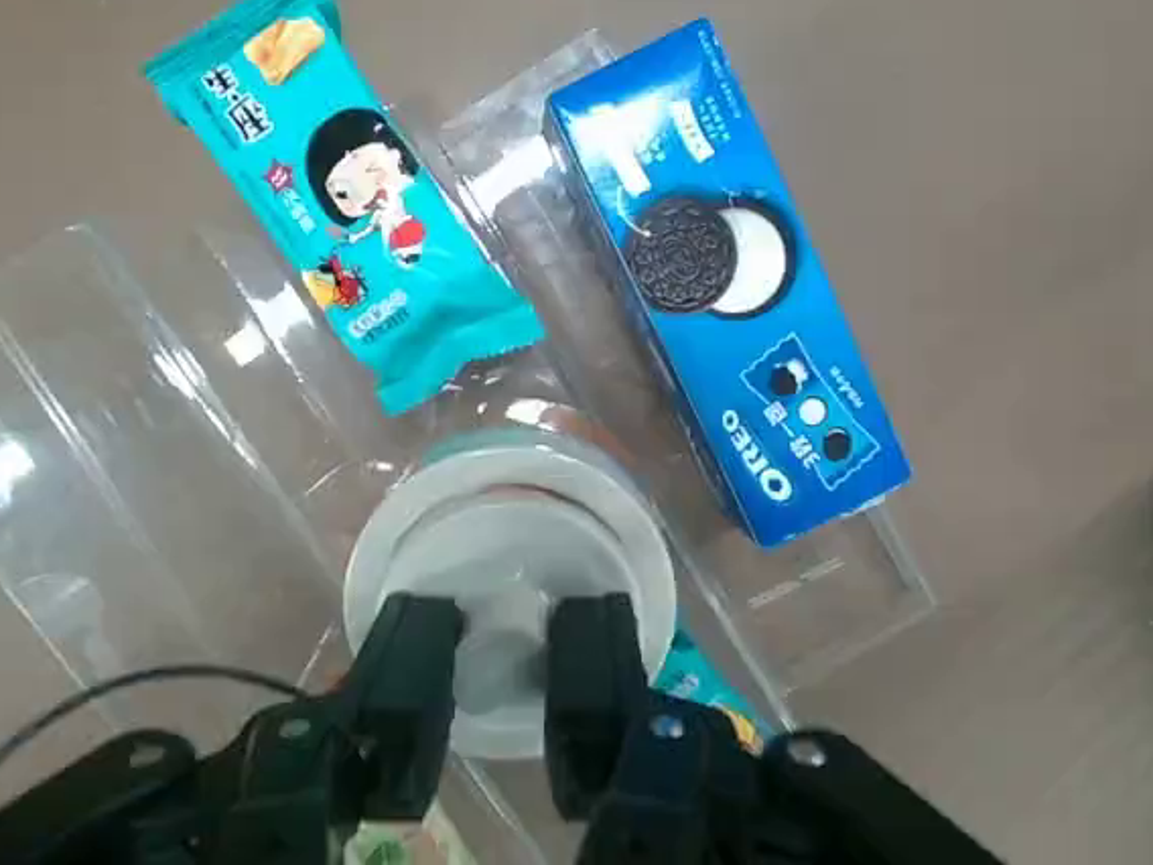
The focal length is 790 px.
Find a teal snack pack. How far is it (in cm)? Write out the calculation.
Pixel: (264, 82)
Edges: (224, 12), (461, 367)
Size in the image = sqrt((461 - 224)^2 + (367 - 12)^2) = 427 px
Real size ≈ 11.8 cm
Depth = focal length * real size / size in the image = 790 * 11.8 / 427 = 21.8 cm
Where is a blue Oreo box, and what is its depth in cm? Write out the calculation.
Pixel: (695, 224)
Edges: (620, 60), (831, 519)
Size in the image = sqrt((831 - 620)^2 + (519 - 60)^2) = 505 px
Real size ≈ 17.3 cm
Depth = focal length * real size / size in the image = 790 * 17.3 / 505 = 27.1 cm
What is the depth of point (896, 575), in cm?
37.1
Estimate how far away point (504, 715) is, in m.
0.147
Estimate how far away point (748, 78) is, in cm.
34.0
